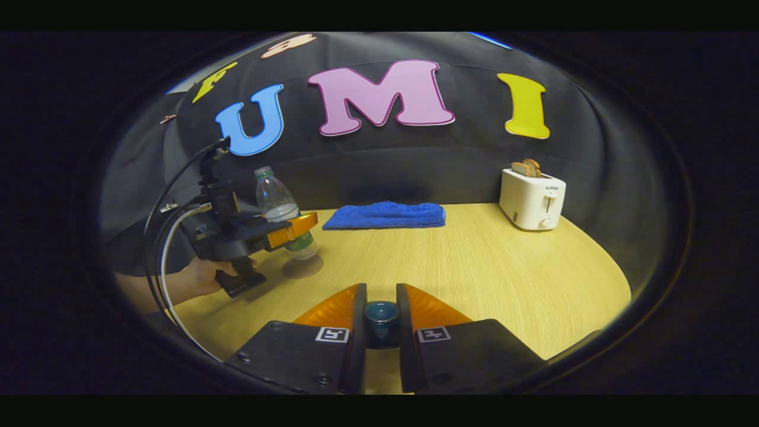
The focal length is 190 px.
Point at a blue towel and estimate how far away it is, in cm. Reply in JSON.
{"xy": [386, 214], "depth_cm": 57.8}
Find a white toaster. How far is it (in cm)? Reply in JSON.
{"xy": [531, 202], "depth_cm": 36.5}
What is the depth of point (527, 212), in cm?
38.3
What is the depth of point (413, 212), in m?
0.559
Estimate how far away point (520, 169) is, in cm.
42.2
